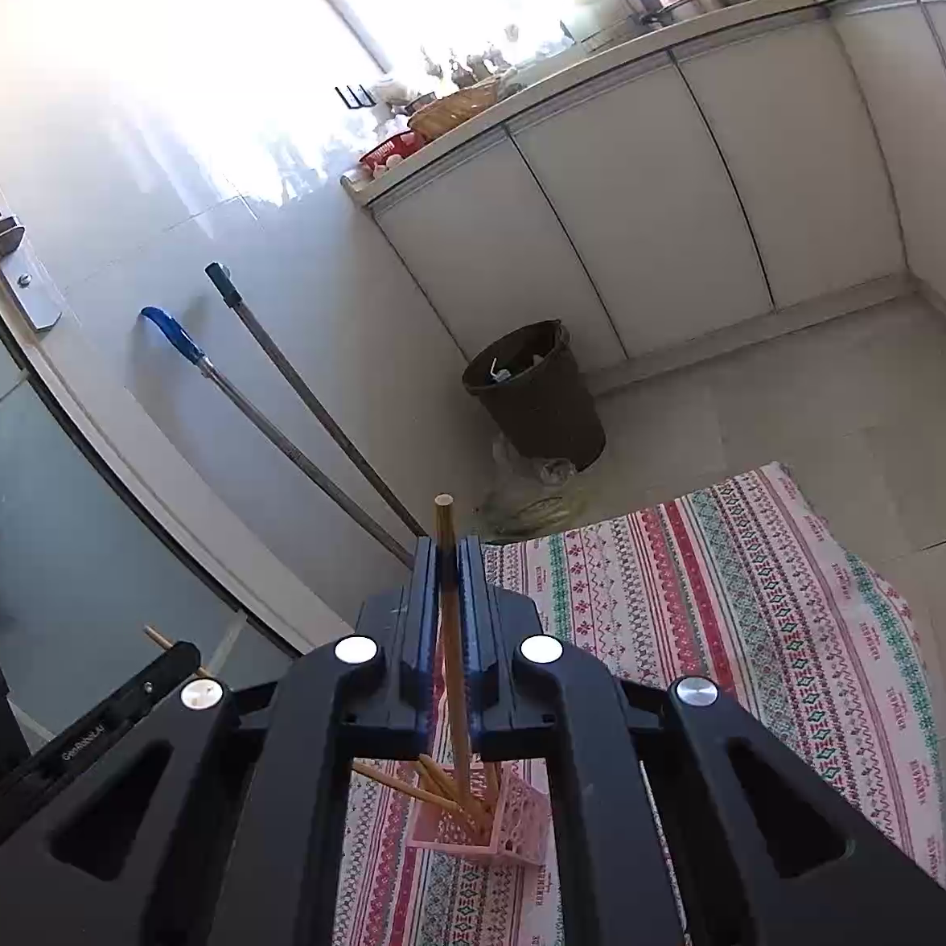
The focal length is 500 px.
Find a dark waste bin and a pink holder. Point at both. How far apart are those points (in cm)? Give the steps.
Dark waste bin: pixel (544, 410), depth ≈ 101.5 cm
Pink holder: pixel (522, 820), depth ≈ 29.3 cm
Gap across the image ≈ 37.2 cm
Depth gap = 101.5 − 29.3 = 72.2 cm
Total distance = √(gap across the image² + depth gap²) = √(37.2² + 72.2²) = 81.2 cm
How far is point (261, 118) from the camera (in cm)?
89.0
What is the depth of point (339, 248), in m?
1.011
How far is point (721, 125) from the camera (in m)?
0.756
